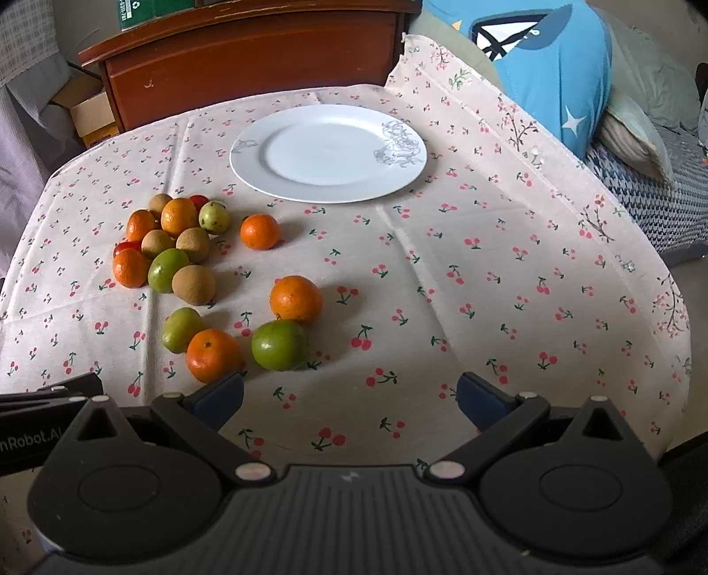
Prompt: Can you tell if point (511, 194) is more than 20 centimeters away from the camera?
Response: yes

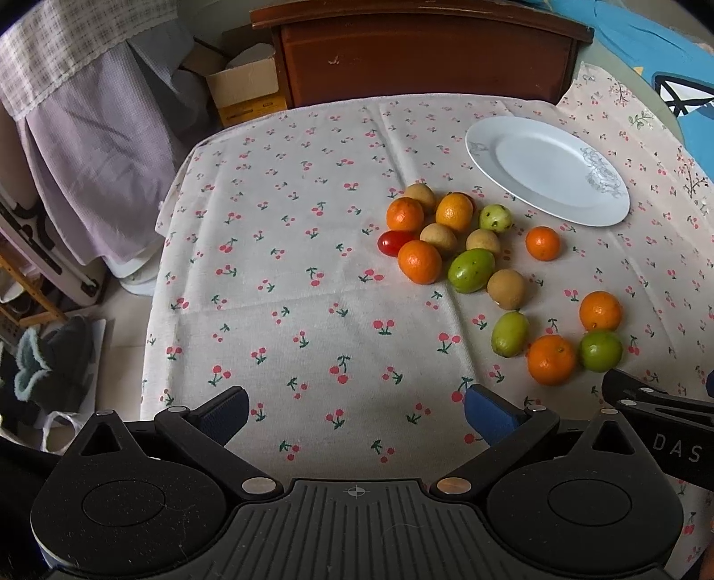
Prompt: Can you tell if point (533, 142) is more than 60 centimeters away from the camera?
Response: no

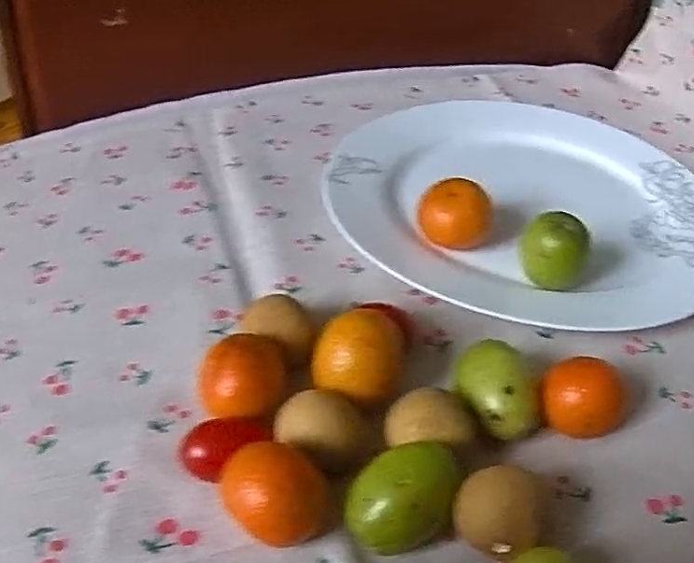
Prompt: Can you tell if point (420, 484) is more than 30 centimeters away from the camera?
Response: no

